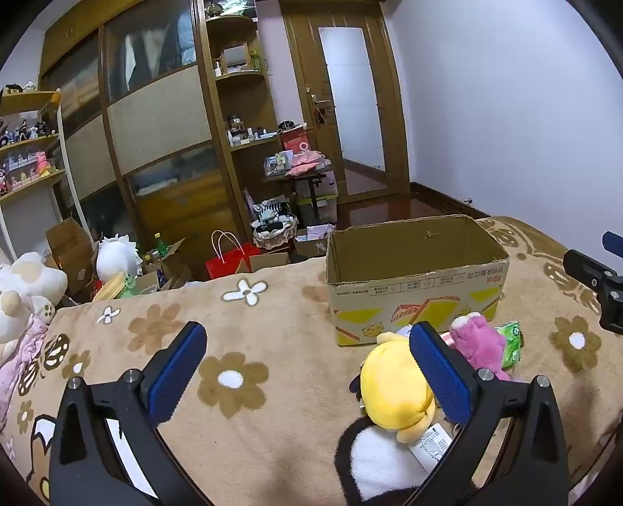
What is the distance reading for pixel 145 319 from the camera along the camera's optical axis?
42.4cm

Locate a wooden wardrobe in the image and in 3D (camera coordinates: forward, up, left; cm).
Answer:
(155, 128), at (100.2, 70.3, 85.3)

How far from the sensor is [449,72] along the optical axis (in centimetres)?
107.4

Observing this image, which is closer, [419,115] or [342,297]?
[342,297]

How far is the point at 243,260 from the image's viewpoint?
0.93 metres

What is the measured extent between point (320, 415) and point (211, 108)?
1353 millimetres

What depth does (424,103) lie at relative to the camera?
1.51 m

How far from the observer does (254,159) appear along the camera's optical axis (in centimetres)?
141.5

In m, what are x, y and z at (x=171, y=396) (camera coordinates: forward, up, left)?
(0.064, -0.051, 0.049)

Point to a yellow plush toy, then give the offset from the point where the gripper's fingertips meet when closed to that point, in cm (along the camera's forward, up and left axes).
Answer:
[393,389], offset (4.4, -8.2, -7.3)

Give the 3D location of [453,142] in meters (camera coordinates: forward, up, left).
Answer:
(1.392, 0.819, -1.060)

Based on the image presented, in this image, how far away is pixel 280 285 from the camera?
463mm

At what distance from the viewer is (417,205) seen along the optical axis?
189.0 centimetres

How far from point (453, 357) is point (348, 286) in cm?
18.2

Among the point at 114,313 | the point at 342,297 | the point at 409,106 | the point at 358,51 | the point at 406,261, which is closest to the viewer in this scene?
the point at 342,297

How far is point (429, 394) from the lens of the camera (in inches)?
6.09

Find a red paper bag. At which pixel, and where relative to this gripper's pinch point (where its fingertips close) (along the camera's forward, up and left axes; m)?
(227,262), offset (0.776, 0.001, 0.317)

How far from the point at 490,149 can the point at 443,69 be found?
2.236 feet

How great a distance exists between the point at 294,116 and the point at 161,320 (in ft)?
5.68

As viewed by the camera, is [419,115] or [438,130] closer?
[438,130]
